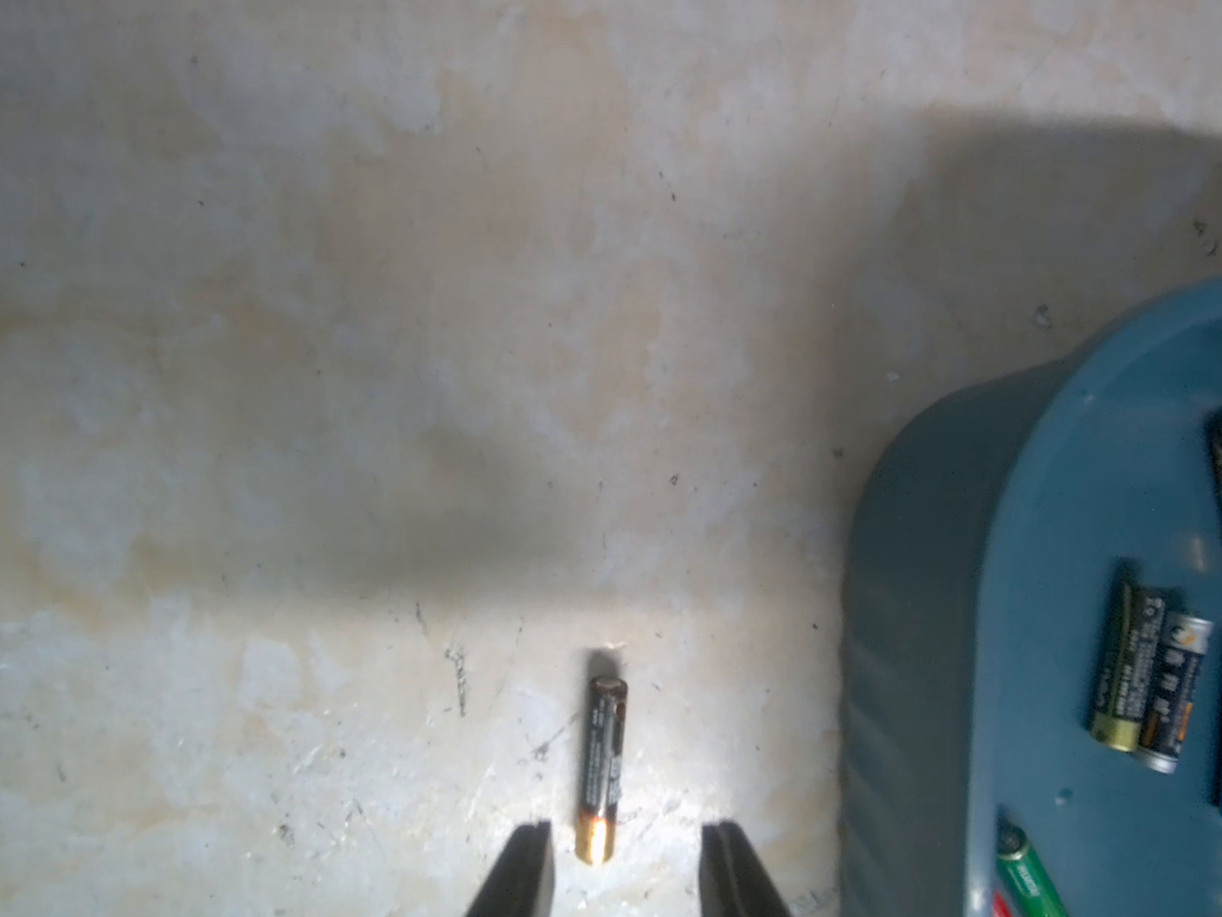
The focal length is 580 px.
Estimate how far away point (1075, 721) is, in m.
0.168
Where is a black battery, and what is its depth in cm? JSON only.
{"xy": [603, 765], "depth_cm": 14.3}
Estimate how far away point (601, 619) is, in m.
0.149
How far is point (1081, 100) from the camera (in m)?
0.153
